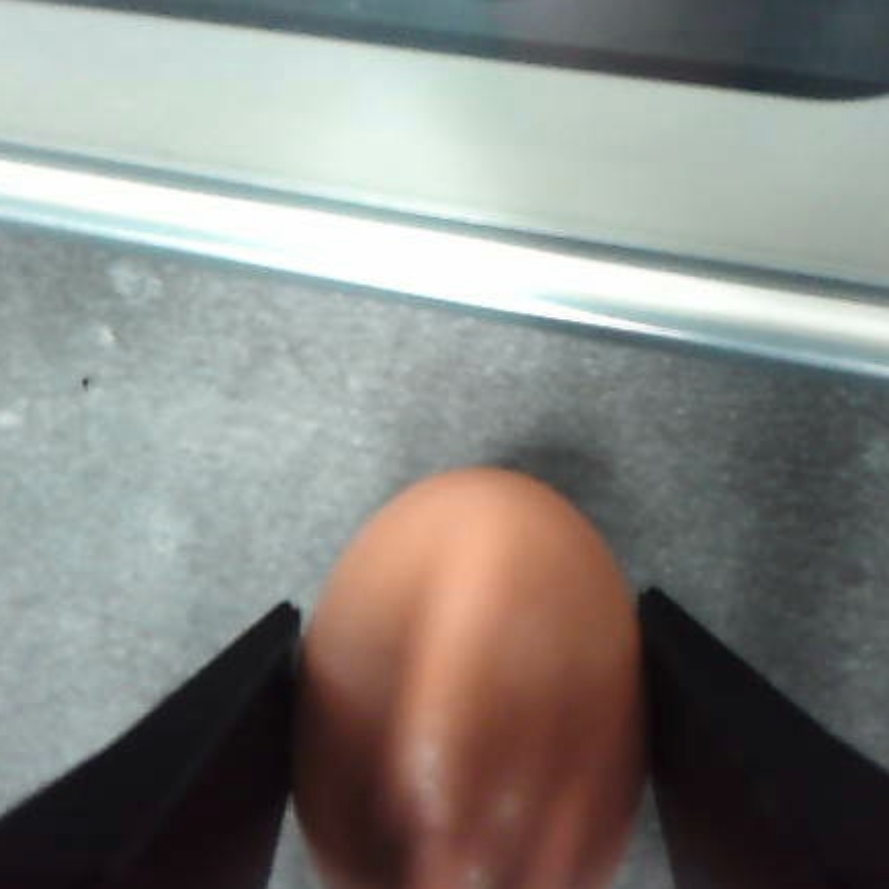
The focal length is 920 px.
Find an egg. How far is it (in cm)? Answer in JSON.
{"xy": [470, 720], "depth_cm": 8.8}
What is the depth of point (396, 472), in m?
0.15
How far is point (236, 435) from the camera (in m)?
0.15
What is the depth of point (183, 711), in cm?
9.0
